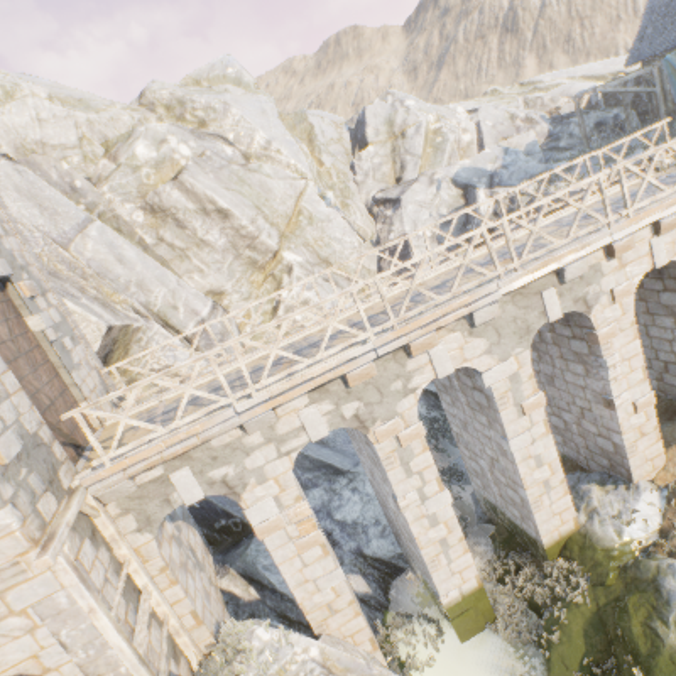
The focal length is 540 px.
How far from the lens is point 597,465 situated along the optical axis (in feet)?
49.1

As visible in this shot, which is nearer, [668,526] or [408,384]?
[408,384]

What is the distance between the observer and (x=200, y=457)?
10.7 m

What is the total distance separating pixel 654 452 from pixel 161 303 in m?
17.7

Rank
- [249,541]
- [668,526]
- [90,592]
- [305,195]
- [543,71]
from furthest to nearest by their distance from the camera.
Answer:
[543,71]
[305,195]
[249,541]
[668,526]
[90,592]

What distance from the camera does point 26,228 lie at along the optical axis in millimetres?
19295

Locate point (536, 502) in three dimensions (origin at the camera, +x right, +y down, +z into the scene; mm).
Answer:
(4995, 4155, 12847)

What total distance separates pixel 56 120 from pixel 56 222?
21.5ft

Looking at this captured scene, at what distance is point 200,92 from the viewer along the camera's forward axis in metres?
31.7

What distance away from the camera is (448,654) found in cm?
1281

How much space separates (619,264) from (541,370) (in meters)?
4.39

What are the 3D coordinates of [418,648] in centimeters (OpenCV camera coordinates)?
(212, 818, 1335)

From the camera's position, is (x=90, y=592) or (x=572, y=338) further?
(x=572, y=338)

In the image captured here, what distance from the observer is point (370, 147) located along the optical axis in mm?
33352

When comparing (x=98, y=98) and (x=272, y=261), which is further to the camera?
(x=98, y=98)

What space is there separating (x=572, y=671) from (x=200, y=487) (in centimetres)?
882

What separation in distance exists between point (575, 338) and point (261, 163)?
21.3 metres

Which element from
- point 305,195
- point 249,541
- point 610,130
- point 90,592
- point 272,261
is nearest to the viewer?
point 90,592

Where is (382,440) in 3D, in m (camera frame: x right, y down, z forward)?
(1.00, 2.26, 11.54)

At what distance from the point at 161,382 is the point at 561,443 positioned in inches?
488

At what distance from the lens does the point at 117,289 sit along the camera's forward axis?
66.4 ft

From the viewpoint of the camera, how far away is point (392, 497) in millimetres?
12265

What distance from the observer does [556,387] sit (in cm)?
1537
